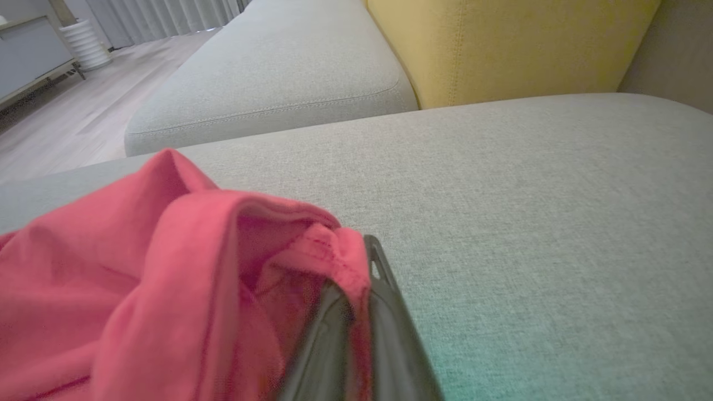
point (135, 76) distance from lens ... 205 cm.
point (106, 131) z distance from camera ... 138 cm.
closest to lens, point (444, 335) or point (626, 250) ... Point (444, 335).
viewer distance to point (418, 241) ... 17 cm.
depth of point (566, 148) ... 23 cm.
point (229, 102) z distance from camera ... 48 cm.
